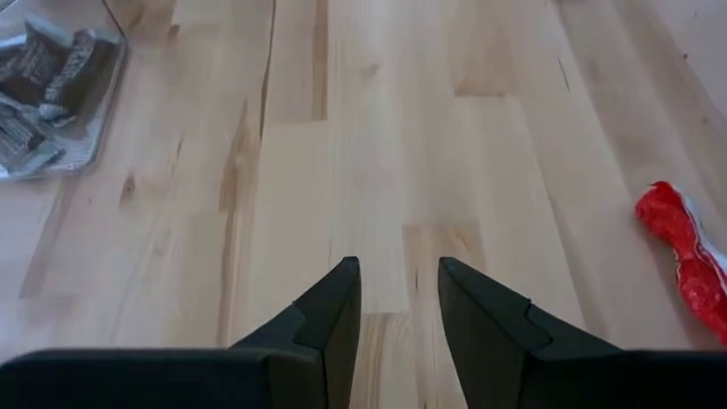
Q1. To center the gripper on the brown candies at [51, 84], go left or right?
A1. Left.

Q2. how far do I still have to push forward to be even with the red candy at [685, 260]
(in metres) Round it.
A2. Roughly 0.06 metres.

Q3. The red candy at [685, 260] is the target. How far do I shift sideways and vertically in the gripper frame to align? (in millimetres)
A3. Right 141 millimetres, then down 27 millimetres.

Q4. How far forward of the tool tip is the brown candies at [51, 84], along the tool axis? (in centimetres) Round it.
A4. Roughly 17 centimetres.

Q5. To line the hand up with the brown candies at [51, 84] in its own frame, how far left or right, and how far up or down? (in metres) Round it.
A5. Left 0.23 metres, then up 0.05 metres.

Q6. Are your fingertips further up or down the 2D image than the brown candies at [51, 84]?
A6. Down.

